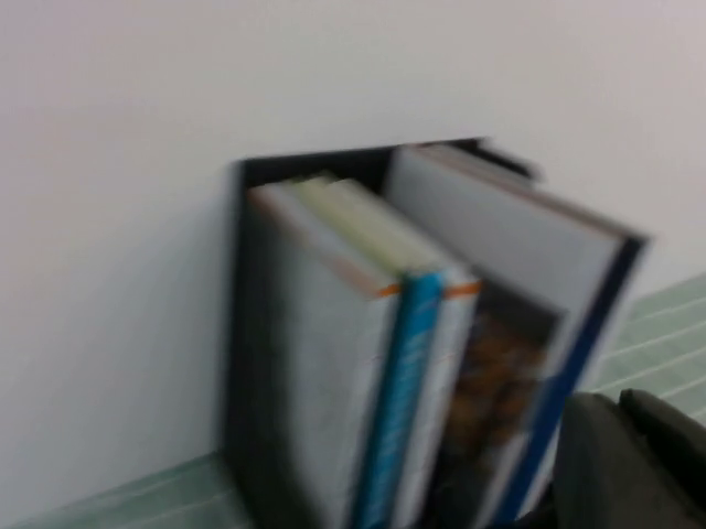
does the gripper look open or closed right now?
looks closed
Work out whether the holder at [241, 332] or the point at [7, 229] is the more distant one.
the holder at [241, 332]
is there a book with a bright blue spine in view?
yes, there is
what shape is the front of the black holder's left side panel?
it's a tall, flat panel that looks roughly rectangular.
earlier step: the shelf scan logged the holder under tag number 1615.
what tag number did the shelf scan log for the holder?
the holder was logged under tag number 1615.
